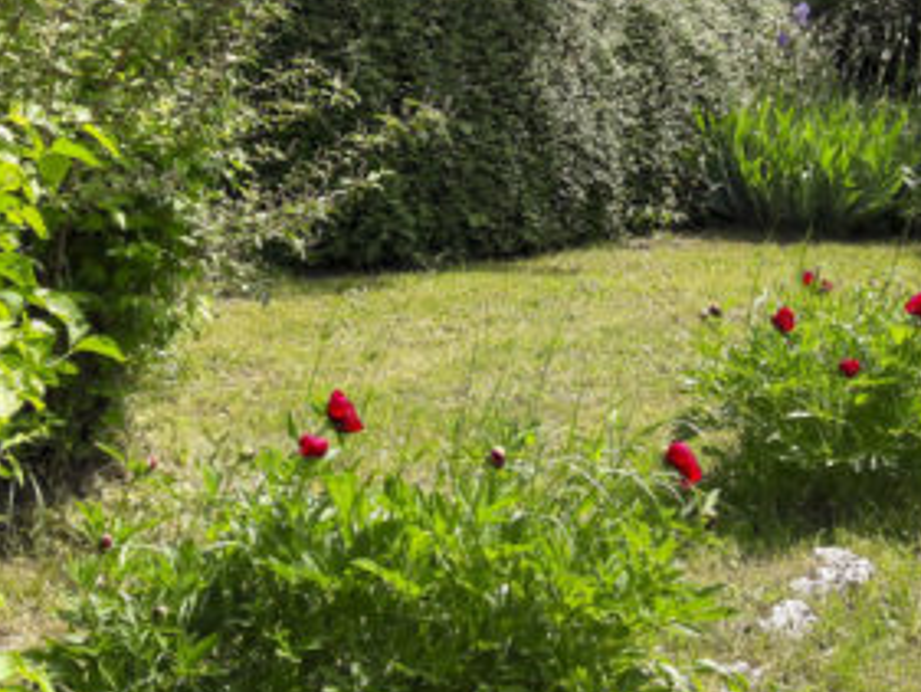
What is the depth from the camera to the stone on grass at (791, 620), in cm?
296.7
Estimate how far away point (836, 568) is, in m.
3.207
